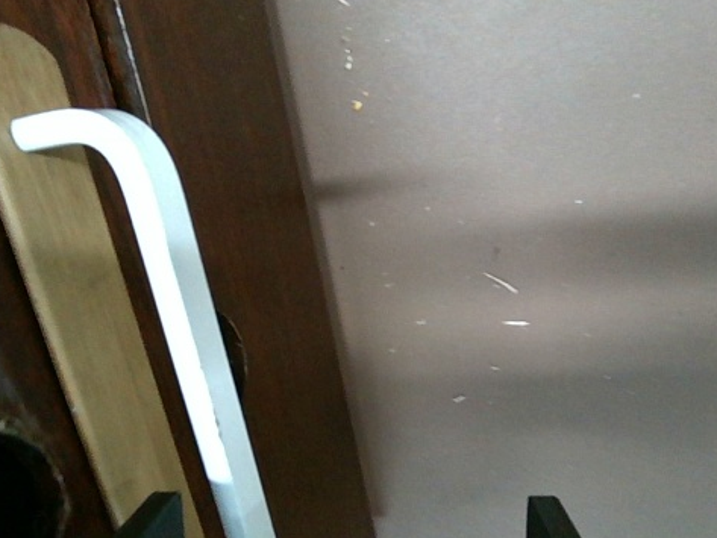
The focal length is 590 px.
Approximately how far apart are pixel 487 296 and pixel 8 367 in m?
0.20

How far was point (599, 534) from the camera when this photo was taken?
291 millimetres

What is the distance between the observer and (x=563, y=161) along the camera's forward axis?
25.0 centimetres

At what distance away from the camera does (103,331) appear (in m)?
0.15

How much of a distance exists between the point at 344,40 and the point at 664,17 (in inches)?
5.06

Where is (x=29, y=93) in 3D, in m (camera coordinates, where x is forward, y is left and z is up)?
(0.140, 0.076, 0.041)

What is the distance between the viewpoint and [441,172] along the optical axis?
266mm

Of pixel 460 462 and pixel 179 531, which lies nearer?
pixel 179 531

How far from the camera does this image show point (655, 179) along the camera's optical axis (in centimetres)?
24.1

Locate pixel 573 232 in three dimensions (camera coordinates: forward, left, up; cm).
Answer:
(25.6, -9.4, 1.6)

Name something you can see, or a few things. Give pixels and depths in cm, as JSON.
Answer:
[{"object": "pale wooden strip", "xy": [65, 362], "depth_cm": 13.8}]

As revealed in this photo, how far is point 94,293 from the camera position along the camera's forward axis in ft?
0.49

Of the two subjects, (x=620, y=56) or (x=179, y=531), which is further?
(x=620, y=56)

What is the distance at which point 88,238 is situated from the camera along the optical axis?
0.15 metres

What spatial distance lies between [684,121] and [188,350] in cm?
20.9

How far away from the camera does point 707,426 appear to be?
0.855 ft

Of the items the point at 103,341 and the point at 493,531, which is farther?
the point at 493,531

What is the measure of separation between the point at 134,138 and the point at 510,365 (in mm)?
207
